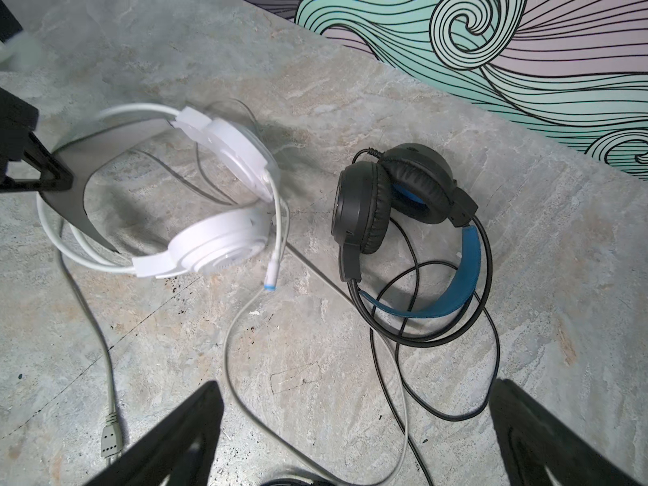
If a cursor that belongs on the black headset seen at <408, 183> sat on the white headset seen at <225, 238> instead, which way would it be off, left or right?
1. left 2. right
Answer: 1
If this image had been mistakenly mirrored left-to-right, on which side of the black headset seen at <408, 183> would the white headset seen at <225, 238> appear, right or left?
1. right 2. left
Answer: 1
